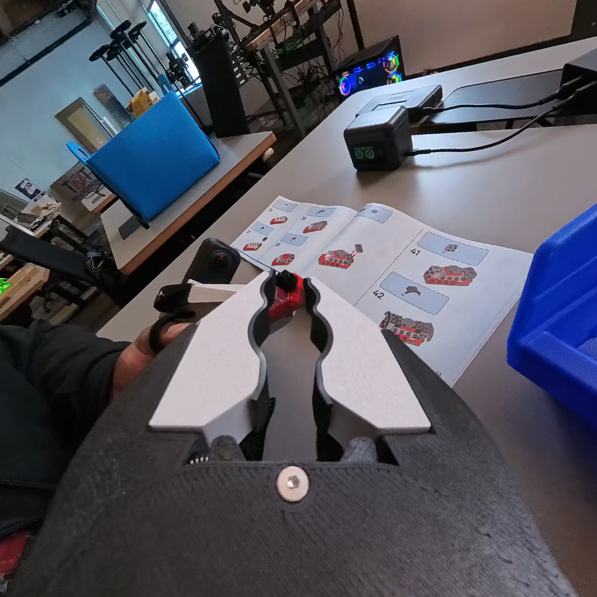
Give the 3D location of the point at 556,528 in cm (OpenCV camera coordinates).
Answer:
(12.2, 10.9, 12.9)

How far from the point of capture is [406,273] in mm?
250

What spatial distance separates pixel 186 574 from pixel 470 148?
1.310ft

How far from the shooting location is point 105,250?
3.955 meters

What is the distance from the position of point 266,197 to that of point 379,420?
49.2 cm

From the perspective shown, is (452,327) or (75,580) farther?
(452,327)

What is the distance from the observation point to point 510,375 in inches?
6.78

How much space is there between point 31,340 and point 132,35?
629.0 cm

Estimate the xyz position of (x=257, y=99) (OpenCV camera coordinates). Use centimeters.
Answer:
(-60.7, -290.2, 391.1)

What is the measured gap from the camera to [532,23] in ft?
5.757

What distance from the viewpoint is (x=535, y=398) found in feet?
0.525

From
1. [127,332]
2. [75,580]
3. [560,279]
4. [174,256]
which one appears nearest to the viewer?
[75,580]

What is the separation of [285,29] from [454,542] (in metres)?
2.999

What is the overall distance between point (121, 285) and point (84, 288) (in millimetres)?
2912

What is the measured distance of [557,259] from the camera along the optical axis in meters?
0.107

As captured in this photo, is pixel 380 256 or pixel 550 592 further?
pixel 380 256

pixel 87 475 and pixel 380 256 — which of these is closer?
pixel 87 475

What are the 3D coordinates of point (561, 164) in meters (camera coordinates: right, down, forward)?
(0.238, -0.122, 0.249)

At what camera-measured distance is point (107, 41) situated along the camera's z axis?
16.148 feet

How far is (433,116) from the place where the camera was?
39.9 cm

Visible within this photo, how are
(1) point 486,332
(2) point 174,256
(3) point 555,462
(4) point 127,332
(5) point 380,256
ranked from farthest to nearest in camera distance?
(2) point 174,256 > (4) point 127,332 > (5) point 380,256 > (1) point 486,332 > (3) point 555,462

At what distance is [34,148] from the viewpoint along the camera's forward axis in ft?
15.136

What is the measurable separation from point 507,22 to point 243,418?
9.629 feet
